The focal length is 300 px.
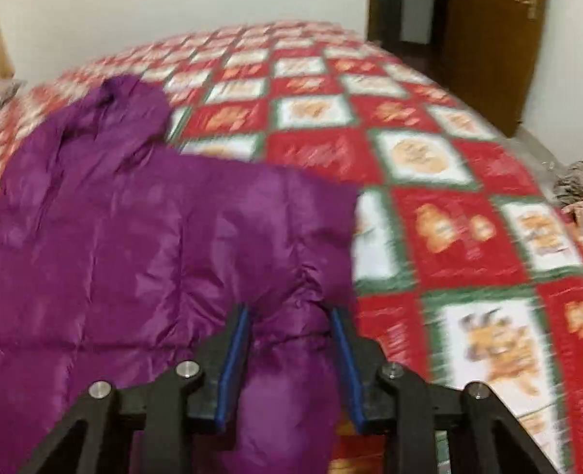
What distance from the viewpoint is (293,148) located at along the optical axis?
0.824 feet

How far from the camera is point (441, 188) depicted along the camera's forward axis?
0.696ft

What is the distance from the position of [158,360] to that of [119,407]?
53mm

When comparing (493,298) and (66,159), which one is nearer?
(493,298)

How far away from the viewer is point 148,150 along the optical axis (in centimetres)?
23.2

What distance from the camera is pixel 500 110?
1389 mm

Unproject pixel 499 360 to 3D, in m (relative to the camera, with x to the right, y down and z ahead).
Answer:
(0.112, 0.066, 0.120)

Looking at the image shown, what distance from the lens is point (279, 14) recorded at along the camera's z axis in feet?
4.96

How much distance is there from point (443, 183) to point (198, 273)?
0.648 feet

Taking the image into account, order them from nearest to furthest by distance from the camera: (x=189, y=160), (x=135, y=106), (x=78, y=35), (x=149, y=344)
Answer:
(x=149, y=344), (x=189, y=160), (x=135, y=106), (x=78, y=35)

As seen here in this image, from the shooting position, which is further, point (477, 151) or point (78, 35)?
point (78, 35)

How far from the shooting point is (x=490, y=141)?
0.27 m

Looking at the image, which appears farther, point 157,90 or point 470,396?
point 157,90

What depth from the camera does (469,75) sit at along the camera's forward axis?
1558 millimetres

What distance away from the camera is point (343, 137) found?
26.2cm

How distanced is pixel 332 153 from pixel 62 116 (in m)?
0.34

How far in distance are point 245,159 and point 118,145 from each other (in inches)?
4.87

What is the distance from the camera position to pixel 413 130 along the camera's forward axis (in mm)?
274

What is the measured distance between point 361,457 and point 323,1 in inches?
84.96

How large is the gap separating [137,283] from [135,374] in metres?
0.05

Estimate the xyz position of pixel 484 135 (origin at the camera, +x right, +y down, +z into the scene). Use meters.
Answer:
(0.228, -0.119, 0.280)

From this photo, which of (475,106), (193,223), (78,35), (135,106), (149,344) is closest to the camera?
(149,344)

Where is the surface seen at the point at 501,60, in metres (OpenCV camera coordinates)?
(1.299, -1.081, 1.222)
